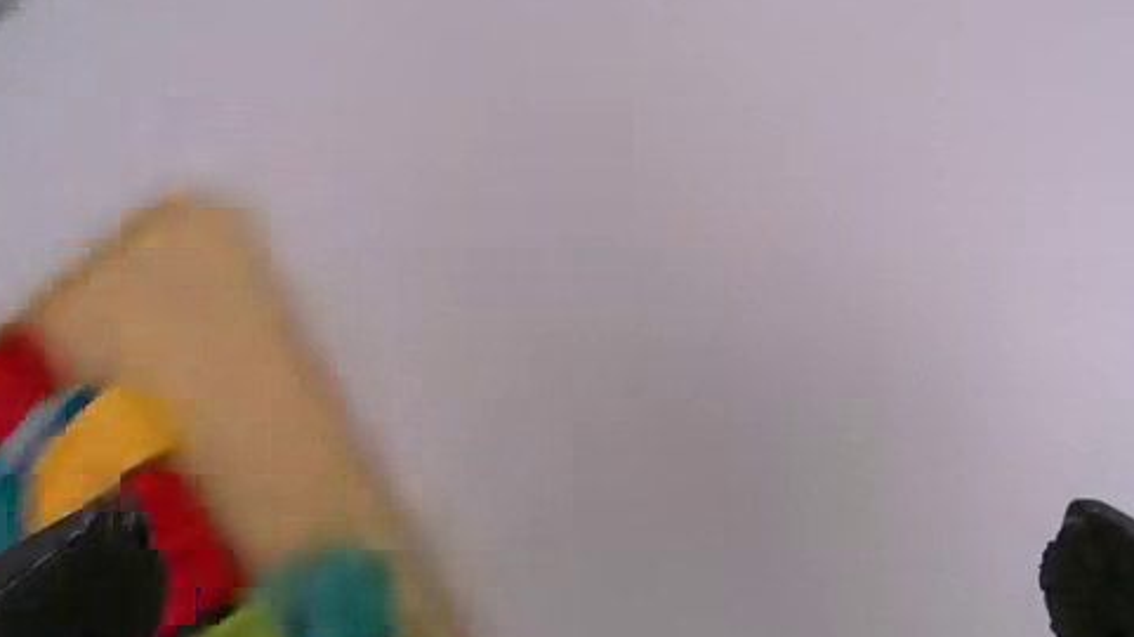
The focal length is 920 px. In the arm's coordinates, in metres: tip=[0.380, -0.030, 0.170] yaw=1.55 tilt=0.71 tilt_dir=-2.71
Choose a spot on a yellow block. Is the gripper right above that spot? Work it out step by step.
Yellow block: at (100, 447)
Spot straight below the gripper: (827, 433)
Offset right in the picture ≈ -0.260 m
Offset up in the picture ≈ -0.007 m
Picture right, in the arm's axes = (cos(yaw), sin(yaw)) = (cos(1.55), sin(1.55)) = (0.021, 1.000)
Picture up, in the arm's axes = (-sin(yaw), cos(yaw)) = (-1.000, 0.021)
Move = offset right × picture right + offset up × picture up = -0.260 × (0.021, 1.000) + (-0.007) × (-1.000, 0.021) = (0.002, -0.260) m
New position = tip + move = (0.380, -0.030) + (0.002, -0.260) = (0.382, -0.290) m
Distance to move = √(0.002² + (-0.260)²) = 0.260 m
Lined up (within 0.02 m)? 0.260 ≥ 0.02, so no
